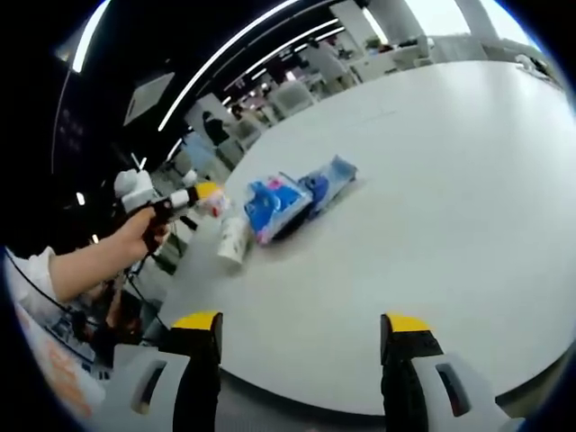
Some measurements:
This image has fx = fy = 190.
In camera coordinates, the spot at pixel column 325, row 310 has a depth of 7.7 in.
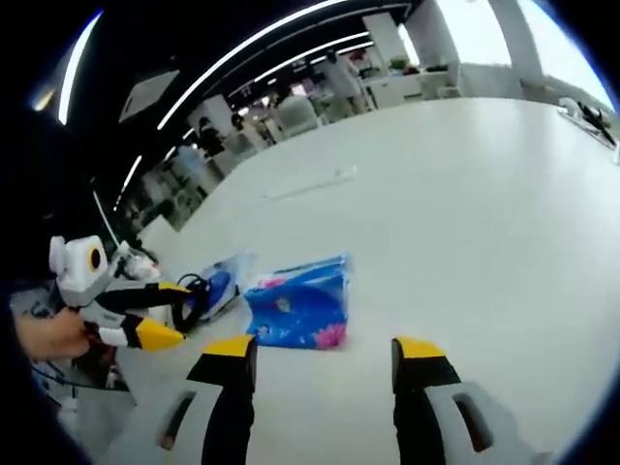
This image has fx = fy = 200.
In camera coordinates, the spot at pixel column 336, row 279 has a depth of 7.7 in.
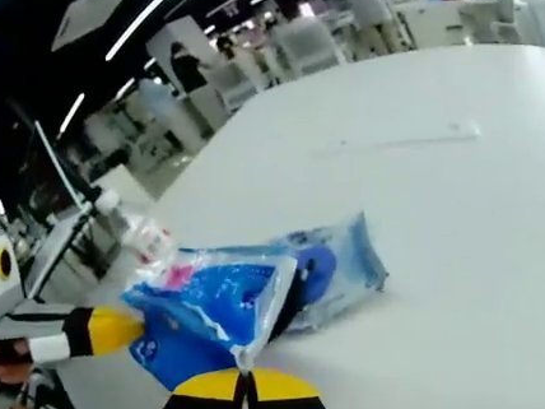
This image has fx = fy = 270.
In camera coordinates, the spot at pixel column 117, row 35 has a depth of 133.5 in.
